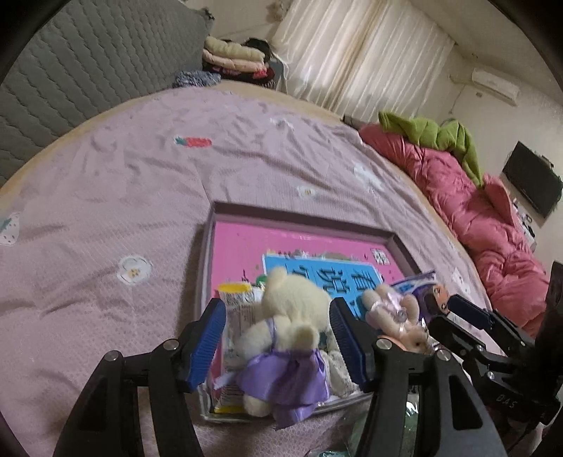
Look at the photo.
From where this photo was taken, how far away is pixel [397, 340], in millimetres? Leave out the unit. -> 186
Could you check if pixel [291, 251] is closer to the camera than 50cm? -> yes
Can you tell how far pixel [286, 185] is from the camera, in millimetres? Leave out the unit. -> 363
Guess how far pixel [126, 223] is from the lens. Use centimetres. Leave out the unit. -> 19.9
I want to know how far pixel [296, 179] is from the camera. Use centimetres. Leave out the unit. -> 38.2
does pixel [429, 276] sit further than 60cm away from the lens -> no
